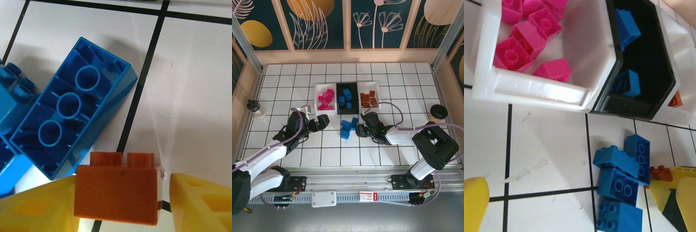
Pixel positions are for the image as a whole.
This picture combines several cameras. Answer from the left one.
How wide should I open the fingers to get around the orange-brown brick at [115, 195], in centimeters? About 3.2 cm across.
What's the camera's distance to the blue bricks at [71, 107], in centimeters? 10.3 cm.
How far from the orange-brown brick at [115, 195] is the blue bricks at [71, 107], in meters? Best guess: 0.048 m.
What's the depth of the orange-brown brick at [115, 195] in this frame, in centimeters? Around 7.5 cm.
